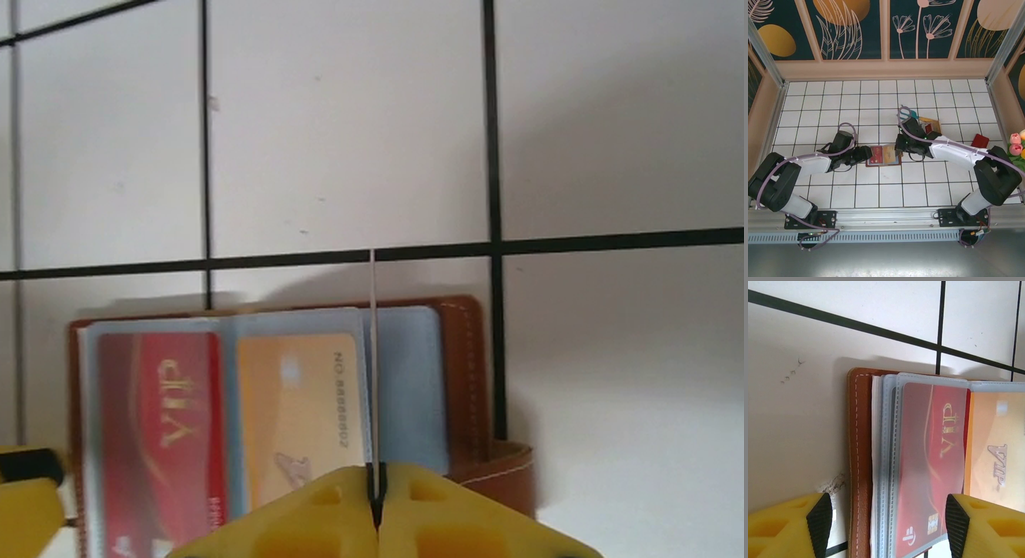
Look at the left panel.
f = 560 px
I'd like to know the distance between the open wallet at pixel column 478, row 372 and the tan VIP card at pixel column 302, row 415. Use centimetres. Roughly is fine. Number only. 5
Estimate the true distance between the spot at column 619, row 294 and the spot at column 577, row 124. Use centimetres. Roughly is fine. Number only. 5
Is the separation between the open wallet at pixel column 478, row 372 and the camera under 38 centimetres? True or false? true
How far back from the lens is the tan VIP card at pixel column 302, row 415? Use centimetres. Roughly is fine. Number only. 17
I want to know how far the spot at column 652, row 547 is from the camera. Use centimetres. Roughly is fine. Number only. 14
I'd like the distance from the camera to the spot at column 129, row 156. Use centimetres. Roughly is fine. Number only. 21
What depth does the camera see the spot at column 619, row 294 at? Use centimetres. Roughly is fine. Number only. 15
